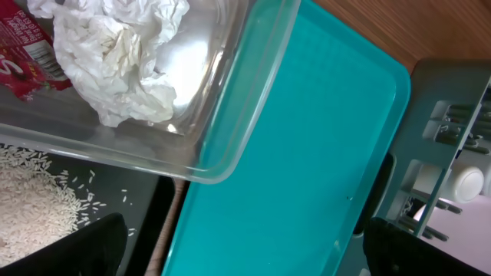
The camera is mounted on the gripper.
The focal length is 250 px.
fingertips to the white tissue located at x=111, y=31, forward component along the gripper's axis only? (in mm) Approximately 123 millimeters
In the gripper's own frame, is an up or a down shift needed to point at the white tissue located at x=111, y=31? Up
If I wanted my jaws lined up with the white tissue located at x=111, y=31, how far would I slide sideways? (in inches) 3.8 inches to the left
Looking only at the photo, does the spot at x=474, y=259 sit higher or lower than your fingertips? Lower
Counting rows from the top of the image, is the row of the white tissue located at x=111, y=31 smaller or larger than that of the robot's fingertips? Smaller
